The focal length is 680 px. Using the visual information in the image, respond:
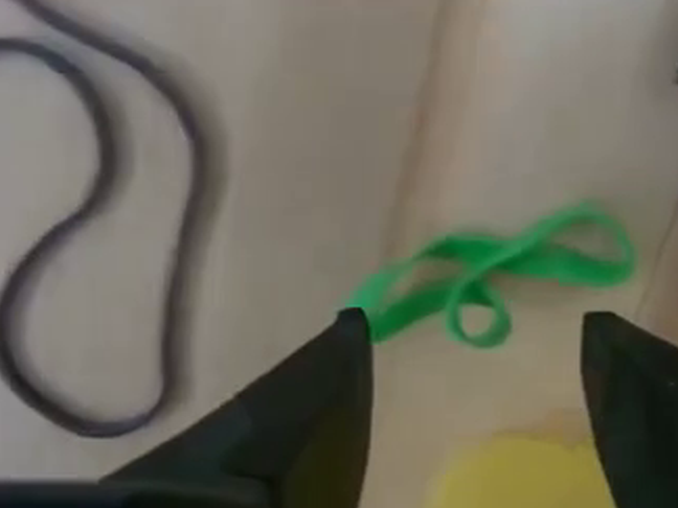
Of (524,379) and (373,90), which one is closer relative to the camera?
(373,90)

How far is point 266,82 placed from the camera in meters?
0.13

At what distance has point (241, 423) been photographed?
0.07 metres

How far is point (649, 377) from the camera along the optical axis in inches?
3.04

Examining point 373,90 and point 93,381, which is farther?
point 93,381

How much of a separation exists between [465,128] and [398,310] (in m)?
0.04

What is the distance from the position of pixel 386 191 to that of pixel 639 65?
2.13 inches

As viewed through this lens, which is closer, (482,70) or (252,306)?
(482,70)

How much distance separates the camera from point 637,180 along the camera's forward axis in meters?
0.13

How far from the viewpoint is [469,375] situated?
5.87 inches

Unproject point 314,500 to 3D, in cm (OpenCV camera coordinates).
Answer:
(-0.2, 2.5, 7.2)

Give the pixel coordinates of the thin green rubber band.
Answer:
(490, 276)

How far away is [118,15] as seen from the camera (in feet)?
0.41

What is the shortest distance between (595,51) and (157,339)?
0.11 metres

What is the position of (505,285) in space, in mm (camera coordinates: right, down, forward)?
(35, 7, 140)

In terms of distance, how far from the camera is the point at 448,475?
15.8 centimetres

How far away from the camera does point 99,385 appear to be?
0.16 m

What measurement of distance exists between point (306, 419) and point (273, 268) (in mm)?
74
